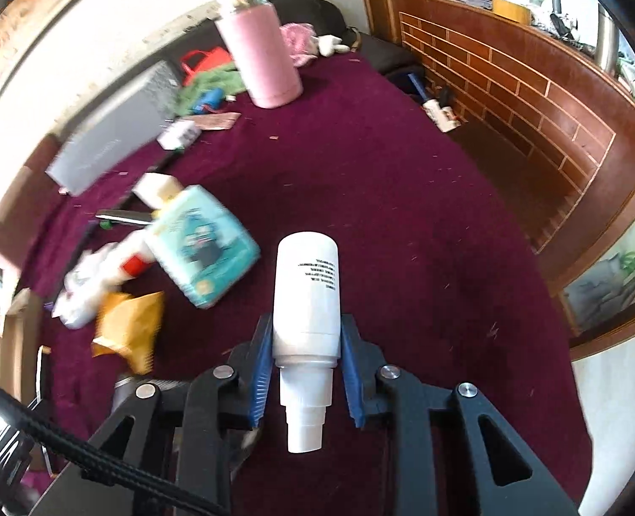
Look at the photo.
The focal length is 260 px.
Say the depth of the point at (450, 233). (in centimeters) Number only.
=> 16.0
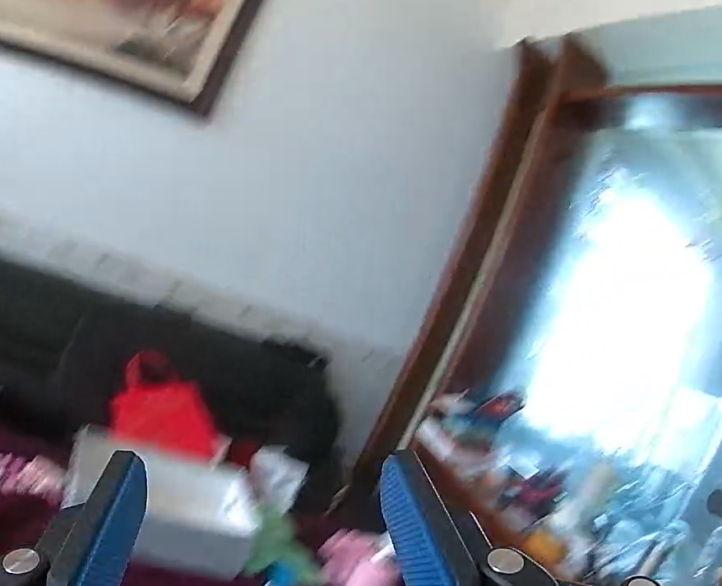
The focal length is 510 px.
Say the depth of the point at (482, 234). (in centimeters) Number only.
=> 194.5
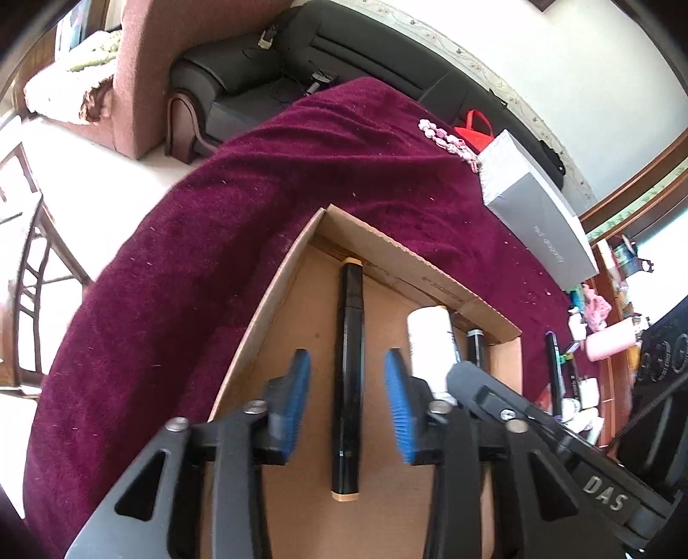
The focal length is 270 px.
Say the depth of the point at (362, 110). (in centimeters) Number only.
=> 29.0
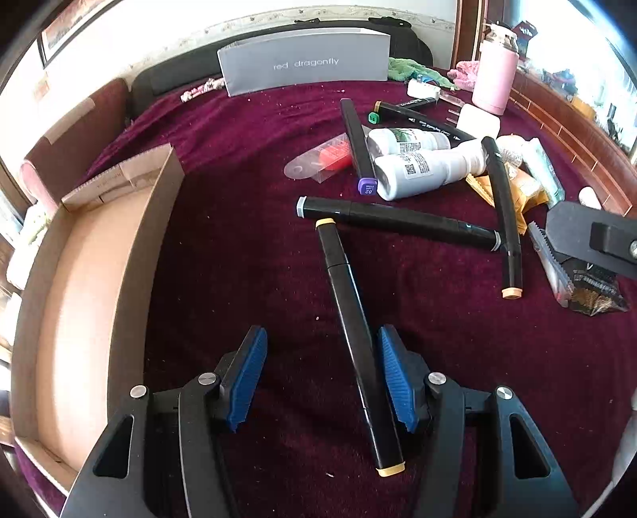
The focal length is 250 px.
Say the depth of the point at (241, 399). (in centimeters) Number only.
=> 7.4
